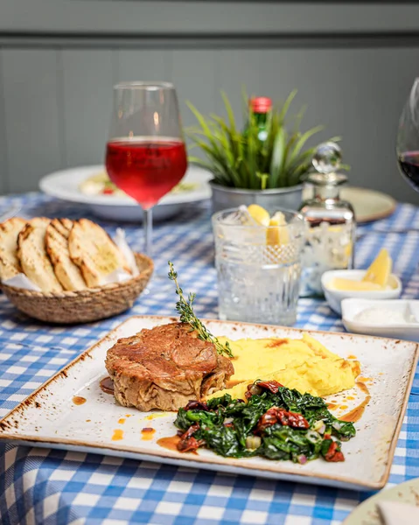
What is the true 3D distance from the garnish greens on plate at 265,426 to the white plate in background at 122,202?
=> around 0.668 m
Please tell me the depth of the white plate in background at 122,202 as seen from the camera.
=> around 1.455 m
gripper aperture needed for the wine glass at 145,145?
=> around 0.086 m
